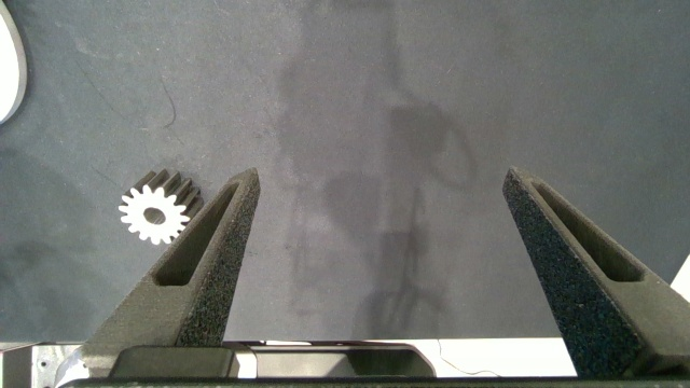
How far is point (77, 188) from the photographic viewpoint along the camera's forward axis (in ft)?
0.907

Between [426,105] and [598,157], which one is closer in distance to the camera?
[426,105]

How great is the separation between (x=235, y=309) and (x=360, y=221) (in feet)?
0.516

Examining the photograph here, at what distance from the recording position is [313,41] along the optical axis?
23.3cm

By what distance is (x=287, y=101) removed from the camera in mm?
251

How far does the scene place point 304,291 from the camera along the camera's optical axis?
33.5 cm

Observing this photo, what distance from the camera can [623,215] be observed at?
30.6cm

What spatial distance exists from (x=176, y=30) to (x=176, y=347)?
0.227m

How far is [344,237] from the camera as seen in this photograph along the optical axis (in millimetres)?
308

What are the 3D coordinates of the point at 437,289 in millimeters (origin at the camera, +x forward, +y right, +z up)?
(339, 85, -92)

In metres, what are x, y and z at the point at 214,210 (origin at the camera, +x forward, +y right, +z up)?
(0.101, -0.039, -0.005)

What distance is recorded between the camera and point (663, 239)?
0.320 m

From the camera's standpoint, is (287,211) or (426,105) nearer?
(426,105)

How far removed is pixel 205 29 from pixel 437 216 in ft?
0.734

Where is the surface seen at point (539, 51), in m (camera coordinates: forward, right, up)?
(0.241, 0.131, 0.099)

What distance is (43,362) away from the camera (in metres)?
0.450

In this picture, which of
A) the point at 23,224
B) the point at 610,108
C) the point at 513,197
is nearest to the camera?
the point at 513,197

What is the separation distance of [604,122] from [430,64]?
145 millimetres

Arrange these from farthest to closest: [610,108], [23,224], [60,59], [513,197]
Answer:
[23,224] > [610,108] > [60,59] > [513,197]

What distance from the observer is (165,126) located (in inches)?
10.08

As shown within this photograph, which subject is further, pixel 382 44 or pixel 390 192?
pixel 390 192

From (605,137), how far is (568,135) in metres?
0.030

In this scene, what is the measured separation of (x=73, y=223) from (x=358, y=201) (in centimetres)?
24.0
